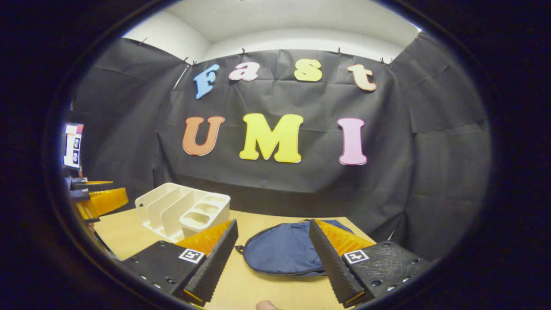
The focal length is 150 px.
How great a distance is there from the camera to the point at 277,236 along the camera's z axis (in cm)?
44.4

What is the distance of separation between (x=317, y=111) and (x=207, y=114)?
73.1 centimetres

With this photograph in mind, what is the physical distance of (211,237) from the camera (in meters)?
0.092

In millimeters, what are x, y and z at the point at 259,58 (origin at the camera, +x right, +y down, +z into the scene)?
(-123, -915, 976)

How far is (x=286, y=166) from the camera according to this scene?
0.801 meters

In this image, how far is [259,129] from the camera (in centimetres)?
85.4

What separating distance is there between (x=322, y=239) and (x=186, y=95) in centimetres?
136.2

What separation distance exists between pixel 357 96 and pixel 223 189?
1078mm

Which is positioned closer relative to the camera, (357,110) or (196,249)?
(196,249)

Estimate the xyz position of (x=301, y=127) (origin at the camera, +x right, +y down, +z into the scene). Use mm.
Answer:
(150, -179, 824)

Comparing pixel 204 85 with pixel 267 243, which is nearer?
pixel 267 243

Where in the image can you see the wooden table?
(274, 290)

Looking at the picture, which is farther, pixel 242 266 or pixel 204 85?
pixel 204 85

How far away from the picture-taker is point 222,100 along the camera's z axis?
3.093 feet

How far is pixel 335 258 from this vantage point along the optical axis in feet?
0.199

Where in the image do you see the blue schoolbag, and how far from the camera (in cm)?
[283,253], 34.9 cm

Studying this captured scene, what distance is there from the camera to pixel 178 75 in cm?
90.8

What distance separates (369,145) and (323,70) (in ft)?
2.234

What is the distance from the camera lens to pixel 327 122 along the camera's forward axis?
811 mm
